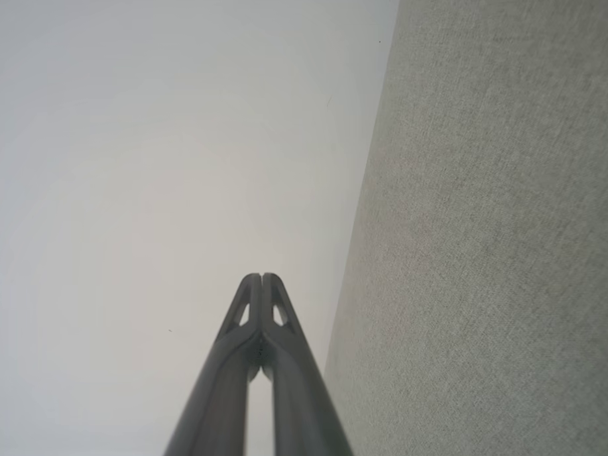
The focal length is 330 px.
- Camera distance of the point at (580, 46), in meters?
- 0.134 metres
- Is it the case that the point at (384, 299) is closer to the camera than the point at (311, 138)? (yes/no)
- yes
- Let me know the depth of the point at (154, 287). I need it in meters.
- 0.592 metres
